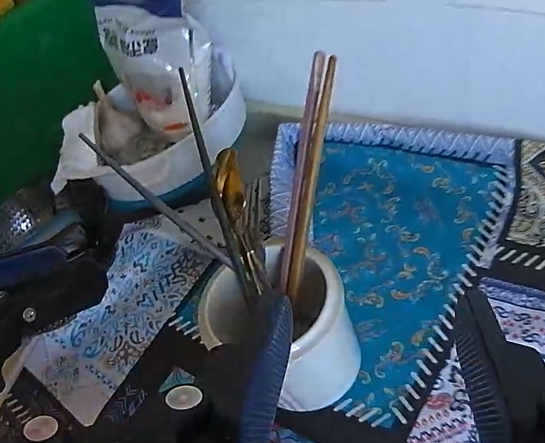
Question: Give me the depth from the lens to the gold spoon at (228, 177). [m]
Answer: approximately 0.308 m

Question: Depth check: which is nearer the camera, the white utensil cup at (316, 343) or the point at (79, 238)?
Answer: the white utensil cup at (316, 343)

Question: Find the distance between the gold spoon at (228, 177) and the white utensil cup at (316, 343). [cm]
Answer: approximately 11.6 cm

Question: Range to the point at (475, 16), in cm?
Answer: approximately 30.7 cm

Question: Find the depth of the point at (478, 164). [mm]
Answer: approximately 388 mm

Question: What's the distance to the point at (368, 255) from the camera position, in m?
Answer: approximately 0.400 m

